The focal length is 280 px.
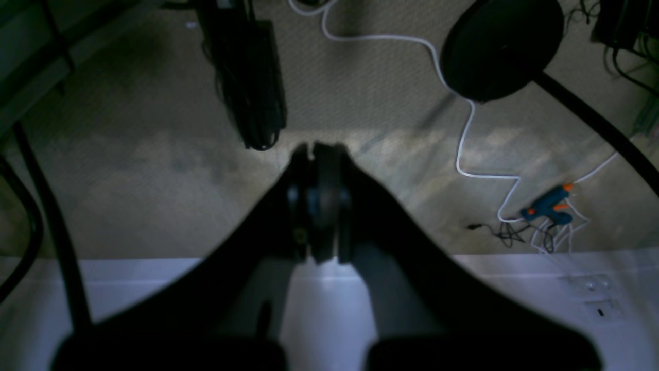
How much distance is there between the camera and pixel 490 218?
96.5 cm

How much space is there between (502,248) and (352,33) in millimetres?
1018

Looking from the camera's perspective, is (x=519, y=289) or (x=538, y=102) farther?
(x=519, y=289)

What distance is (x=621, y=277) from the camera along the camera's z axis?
1.15 meters

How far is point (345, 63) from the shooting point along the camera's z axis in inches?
22.17

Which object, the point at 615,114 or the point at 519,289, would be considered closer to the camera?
the point at 615,114

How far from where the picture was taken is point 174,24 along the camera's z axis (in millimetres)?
475

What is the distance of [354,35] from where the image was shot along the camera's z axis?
526 mm

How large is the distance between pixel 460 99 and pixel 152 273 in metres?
1.10

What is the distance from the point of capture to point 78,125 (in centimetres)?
60.7

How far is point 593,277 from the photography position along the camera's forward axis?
3.749ft

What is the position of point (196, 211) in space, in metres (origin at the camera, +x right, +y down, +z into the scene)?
(-0.391, 0.073, 0.823)

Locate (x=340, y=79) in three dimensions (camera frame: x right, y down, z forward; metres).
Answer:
(0.019, -0.221, 0.585)

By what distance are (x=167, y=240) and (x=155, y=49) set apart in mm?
626

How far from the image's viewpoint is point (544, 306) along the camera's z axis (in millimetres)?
1073

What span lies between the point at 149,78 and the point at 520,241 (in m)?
1.29

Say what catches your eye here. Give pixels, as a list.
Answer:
- white cord (465,130)

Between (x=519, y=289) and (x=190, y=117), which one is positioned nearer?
(x=190, y=117)
